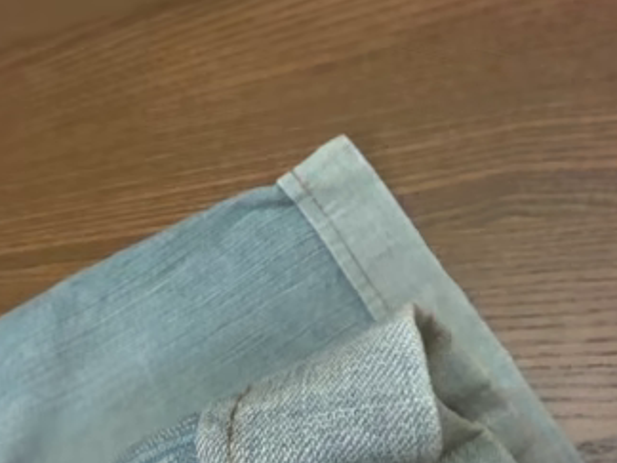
> Find the difference in distance from the camera, pixel x=159, y=6 versus pixel x=421, y=14.
Options: 3.7cm | 6.7cm
6.7cm
> What's the depth to pixel x=562, y=50?
Options: 52.3cm | 27.9cm | 14.9cm
27.9cm
> i need the depth for pixel x=208, y=246
Options: 52.5cm | 28.1cm
28.1cm
> Which has the larger distance to the camera, pixel x=50, y=54 or pixel x=534, y=50?
Options: pixel x=534, y=50 | pixel x=50, y=54
pixel x=50, y=54
> How far is pixel x=421, y=14 away from pixel x=208, y=246?
Options: 15.5cm | 24.8cm
15.5cm
